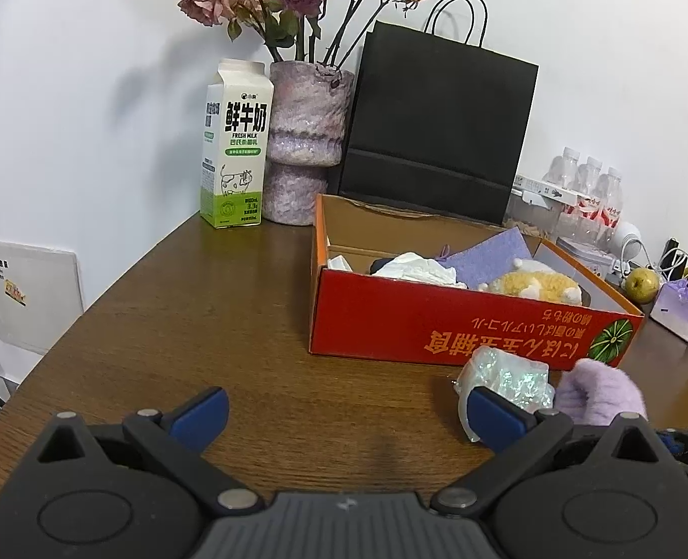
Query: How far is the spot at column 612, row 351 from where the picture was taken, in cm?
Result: 29.9 centimetres
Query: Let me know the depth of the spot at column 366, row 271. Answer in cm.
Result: 43.5 centimetres
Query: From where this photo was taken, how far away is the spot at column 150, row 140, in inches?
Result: 23.3 inches
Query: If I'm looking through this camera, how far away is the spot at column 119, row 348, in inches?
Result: 9.3 inches
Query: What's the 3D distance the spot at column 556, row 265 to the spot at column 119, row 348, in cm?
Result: 50.2 centimetres
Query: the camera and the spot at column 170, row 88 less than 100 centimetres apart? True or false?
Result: true
